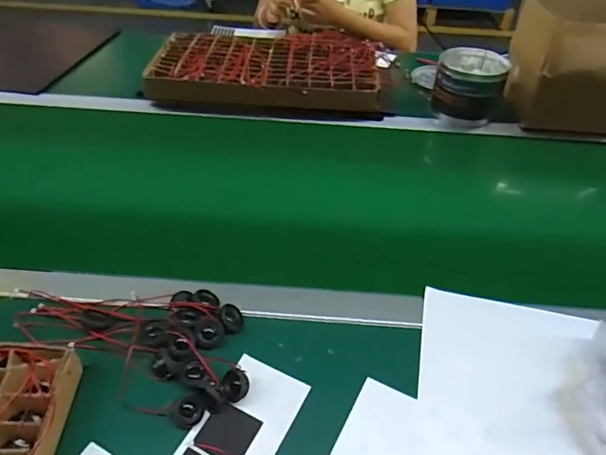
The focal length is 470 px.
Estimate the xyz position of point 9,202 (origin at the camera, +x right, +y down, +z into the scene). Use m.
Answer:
(-0.759, -0.065, 1.228)

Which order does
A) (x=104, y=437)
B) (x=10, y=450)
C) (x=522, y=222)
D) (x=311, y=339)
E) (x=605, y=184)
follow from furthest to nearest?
(x=522, y=222) → (x=605, y=184) → (x=311, y=339) → (x=104, y=437) → (x=10, y=450)

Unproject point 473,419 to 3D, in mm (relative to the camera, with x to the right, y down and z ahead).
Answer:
(167, 188, 466)

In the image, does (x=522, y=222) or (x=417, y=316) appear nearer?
(x=417, y=316)

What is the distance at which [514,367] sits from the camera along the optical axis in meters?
0.50

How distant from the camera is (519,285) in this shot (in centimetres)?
150.3

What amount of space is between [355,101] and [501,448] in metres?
0.63

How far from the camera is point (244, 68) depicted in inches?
36.47

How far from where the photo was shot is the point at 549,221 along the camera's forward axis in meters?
1.40

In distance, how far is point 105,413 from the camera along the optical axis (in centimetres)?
47.7

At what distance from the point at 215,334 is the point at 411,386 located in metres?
0.22

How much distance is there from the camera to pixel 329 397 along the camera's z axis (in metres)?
0.48

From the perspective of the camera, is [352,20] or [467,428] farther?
[352,20]

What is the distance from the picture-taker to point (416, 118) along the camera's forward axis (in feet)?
3.01

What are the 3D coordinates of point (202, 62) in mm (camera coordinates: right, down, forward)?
(-200, -328, 947)

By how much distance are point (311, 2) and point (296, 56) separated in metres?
0.24

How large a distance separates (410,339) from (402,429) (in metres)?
0.11

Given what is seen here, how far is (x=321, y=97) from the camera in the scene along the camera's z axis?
0.87 meters

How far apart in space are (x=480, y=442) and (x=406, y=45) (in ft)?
3.32

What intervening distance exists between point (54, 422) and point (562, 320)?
51.4cm

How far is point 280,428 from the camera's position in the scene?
1.505 ft

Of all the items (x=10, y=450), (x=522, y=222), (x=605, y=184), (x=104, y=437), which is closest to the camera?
(x=10, y=450)
